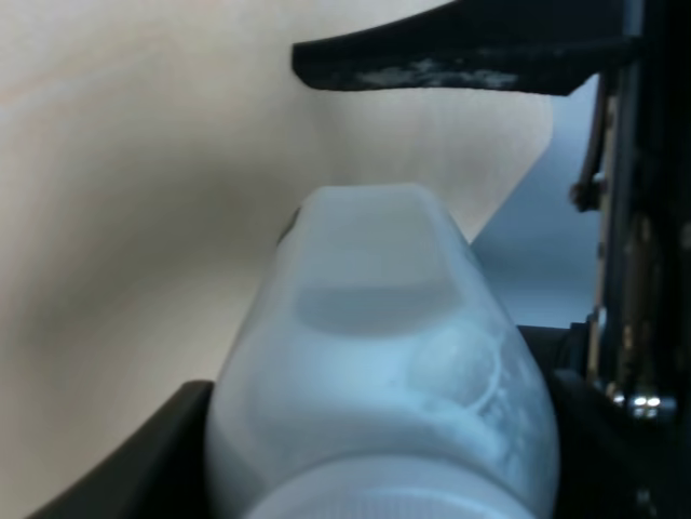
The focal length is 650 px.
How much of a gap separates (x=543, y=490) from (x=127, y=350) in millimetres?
216

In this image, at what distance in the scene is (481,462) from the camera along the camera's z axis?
0.291ft

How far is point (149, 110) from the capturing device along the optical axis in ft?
0.83

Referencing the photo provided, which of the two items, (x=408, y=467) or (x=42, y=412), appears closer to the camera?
(x=408, y=467)

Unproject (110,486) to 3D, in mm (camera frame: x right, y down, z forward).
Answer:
(-29, 27, 80)

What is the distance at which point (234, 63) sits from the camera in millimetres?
274

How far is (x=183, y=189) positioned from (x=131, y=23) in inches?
2.56

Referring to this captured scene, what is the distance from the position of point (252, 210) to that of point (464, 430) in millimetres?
217

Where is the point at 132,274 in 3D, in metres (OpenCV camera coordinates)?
(-0.088, 0.004, 0.265)

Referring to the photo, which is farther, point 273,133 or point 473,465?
point 273,133

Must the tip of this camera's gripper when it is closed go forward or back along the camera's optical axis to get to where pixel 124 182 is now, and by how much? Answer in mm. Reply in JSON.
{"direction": "forward", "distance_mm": 132}

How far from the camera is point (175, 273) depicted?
10.82 inches

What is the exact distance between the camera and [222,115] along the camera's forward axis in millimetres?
274

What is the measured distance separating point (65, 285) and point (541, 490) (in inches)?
8.40

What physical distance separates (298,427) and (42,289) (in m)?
0.19

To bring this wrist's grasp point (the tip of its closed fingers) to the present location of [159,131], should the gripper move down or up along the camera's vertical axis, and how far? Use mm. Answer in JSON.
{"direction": "up", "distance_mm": 82}

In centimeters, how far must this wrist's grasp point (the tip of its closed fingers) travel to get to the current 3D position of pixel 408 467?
4.5

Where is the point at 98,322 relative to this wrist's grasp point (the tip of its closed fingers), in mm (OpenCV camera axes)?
(-103, -7, 136)

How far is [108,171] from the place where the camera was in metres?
0.25

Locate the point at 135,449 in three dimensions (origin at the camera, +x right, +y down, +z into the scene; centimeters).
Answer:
(-2.9, 2.5, 8.9)

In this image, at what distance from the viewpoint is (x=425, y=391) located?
0.09m

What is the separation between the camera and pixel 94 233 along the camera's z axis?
253mm

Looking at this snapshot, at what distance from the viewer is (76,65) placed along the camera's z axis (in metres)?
0.24

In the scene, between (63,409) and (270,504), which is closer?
(270,504)
